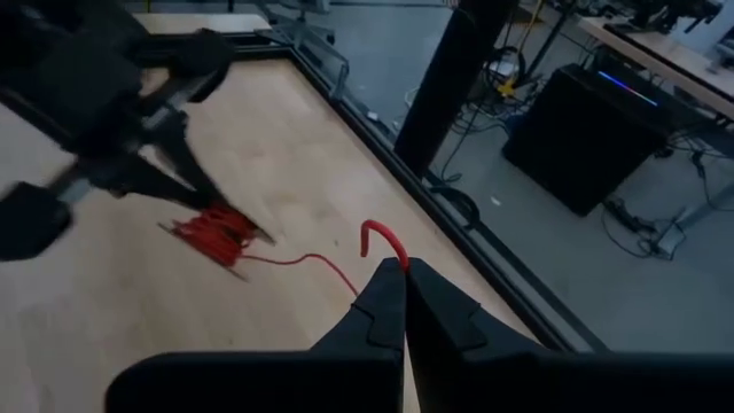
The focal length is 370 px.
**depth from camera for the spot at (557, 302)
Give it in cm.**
163.6 cm

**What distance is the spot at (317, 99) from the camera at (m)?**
0.700 m

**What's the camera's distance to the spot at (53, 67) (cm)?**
19.0 cm

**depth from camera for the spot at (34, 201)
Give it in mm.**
214 mm

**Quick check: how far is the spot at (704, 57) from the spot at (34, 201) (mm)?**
3013 mm

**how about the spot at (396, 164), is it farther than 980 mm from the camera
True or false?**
false

